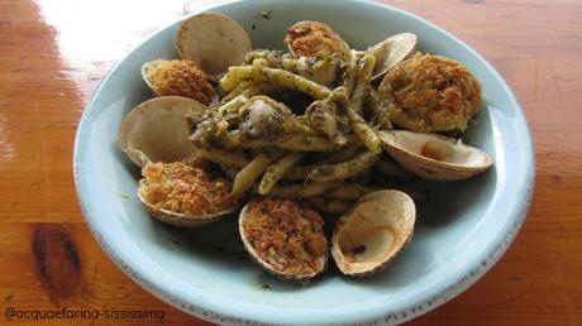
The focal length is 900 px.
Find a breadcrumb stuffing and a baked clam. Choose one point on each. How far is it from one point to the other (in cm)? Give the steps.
Breadcrumb stuffing: pixel (432, 94), depth: about 46.9 cm
Baked clam: pixel (172, 163), depth: about 46.3 cm
Offset in the image plane: about 14.0 cm
Depth offset = 46.9 - 46.3 = 0.6 cm
Total distance = sqrt(offset in the image plane^2 + depth offset^2) = sqrt(14.0^2 + 0.6^2) = 14.0 cm
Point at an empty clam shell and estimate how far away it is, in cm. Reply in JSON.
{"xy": [435, 156], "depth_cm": 46.5}
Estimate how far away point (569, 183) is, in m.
0.498
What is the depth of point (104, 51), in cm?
58.3
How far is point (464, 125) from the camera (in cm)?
47.0
